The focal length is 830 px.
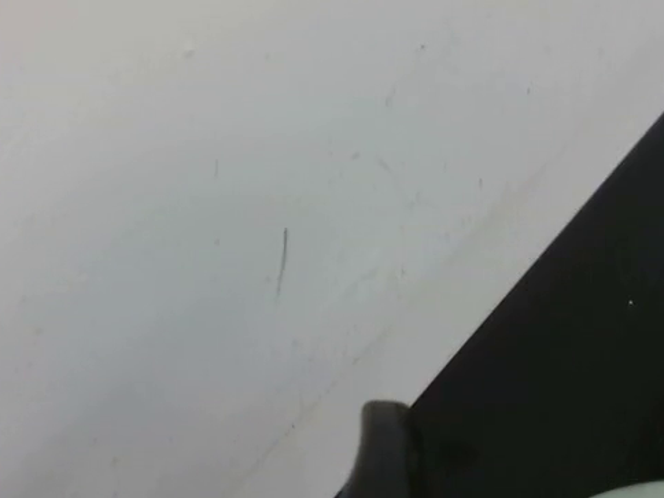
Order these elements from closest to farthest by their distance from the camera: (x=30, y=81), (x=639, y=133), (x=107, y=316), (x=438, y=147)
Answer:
(x=30, y=81)
(x=107, y=316)
(x=438, y=147)
(x=639, y=133)

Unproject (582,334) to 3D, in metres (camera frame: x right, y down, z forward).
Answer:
(0.136, 0.046, 0.460)

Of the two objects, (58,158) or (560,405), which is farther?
(560,405)

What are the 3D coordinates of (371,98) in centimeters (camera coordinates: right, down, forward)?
(1.4, -5.2, 29.1)

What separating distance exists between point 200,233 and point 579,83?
0.881ft

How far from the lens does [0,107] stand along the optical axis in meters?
0.18

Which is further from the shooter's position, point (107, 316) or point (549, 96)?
point (549, 96)

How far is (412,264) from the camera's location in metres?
0.37

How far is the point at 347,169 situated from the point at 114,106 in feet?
0.36

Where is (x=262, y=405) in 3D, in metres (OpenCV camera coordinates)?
(-0.026, 0.059, 0.316)

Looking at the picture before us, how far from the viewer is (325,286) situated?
0.32 m

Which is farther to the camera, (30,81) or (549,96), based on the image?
(549,96)

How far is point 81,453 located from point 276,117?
0.12 meters

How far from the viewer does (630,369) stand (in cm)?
44.0

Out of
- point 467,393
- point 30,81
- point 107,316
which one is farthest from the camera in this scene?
point 467,393

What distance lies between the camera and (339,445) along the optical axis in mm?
383

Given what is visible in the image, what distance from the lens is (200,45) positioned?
0.716 feet

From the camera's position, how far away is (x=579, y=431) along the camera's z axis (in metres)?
0.42

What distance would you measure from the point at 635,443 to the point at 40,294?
1.015ft

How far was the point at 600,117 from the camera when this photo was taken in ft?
1.60

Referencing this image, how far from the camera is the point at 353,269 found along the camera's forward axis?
32.8 cm

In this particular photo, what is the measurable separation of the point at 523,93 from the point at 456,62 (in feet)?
0.24

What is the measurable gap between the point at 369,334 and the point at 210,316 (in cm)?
11.1
